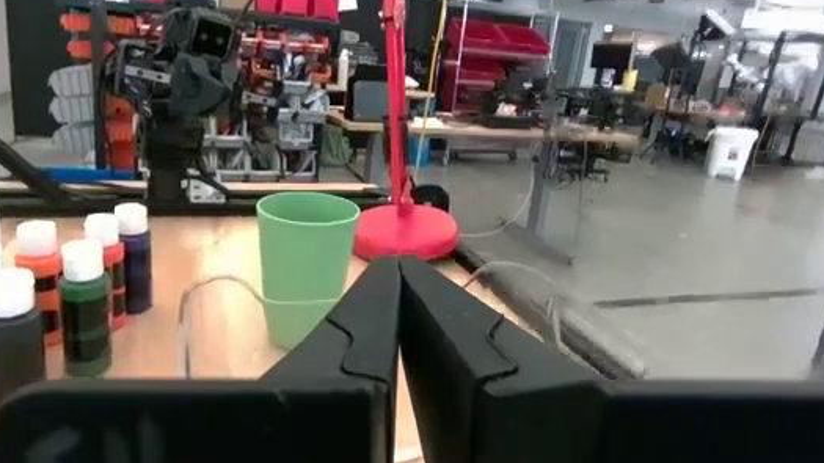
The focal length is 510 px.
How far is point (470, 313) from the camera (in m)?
0.08
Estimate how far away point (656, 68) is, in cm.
420.2
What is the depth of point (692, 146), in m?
5.48
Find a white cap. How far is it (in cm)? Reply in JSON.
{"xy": [8, 284], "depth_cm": 31.2}
